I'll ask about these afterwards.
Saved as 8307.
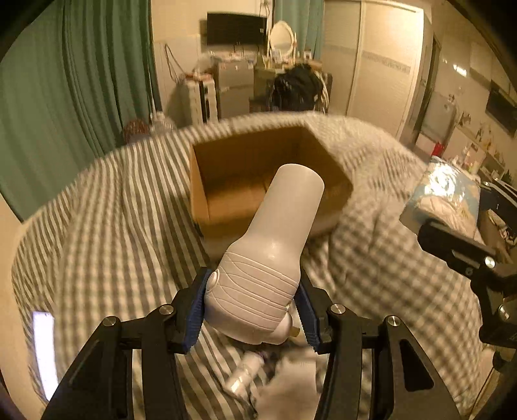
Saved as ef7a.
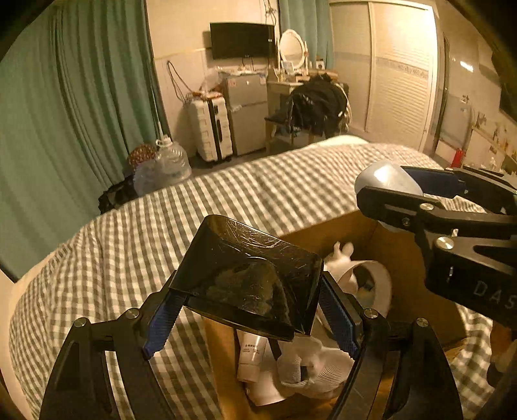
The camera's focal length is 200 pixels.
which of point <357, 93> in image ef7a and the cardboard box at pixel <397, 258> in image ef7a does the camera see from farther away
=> point <357, 93> in image ef7a
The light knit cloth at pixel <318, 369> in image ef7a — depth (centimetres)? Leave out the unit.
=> 12.4
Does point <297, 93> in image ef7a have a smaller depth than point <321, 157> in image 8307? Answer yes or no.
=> No.
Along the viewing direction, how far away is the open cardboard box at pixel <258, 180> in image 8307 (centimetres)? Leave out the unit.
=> 40.1
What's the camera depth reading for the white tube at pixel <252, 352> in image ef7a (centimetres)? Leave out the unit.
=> 16.0
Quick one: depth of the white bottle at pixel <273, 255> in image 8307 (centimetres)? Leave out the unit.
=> 9.4
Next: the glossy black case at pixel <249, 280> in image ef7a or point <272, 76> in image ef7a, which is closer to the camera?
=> glossy black case at pixel <249, 280> in image ef7a
